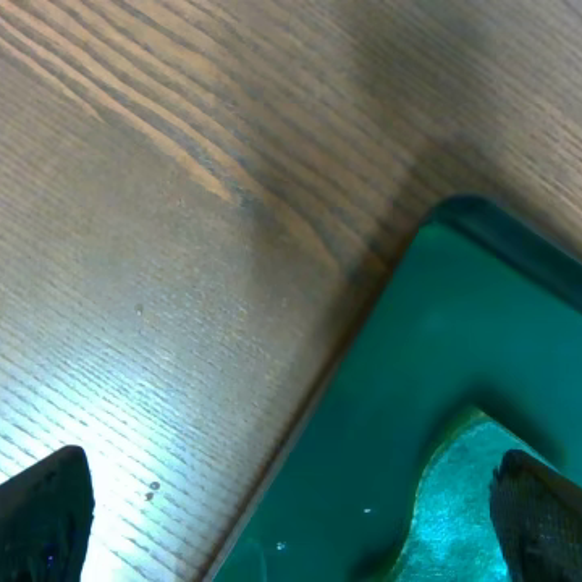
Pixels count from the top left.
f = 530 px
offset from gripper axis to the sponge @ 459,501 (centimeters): right 7.9; down 12.5
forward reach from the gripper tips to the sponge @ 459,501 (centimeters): 10.7
